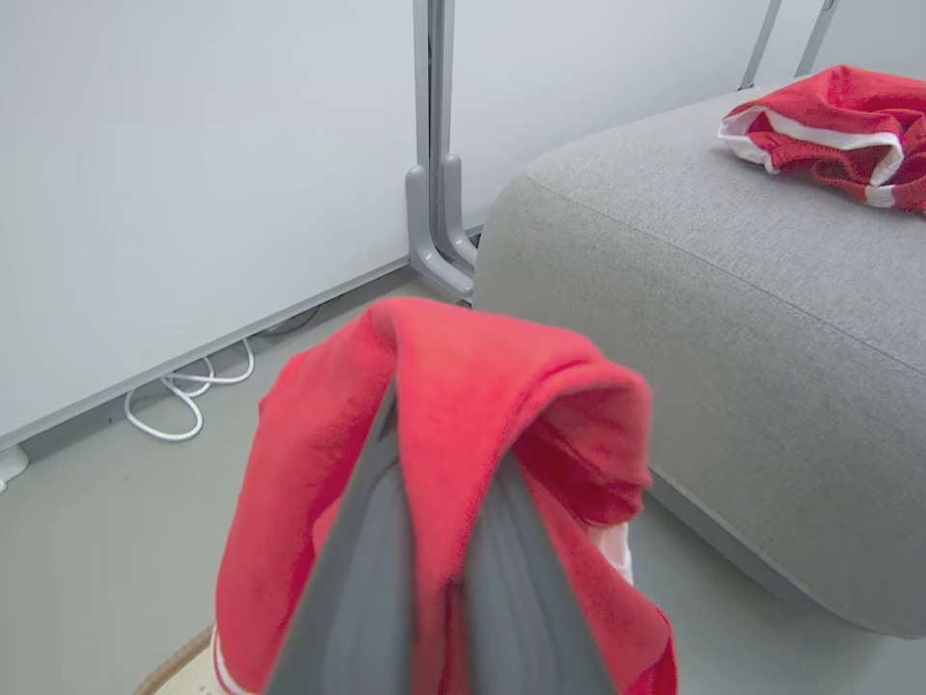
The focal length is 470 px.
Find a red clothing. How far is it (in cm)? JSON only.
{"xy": [895, 138], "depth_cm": 35.7}
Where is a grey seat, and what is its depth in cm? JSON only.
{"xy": [835, 329], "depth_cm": 33.1}
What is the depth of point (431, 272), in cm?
86.0
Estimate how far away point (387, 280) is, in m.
0.943
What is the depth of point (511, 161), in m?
0.924
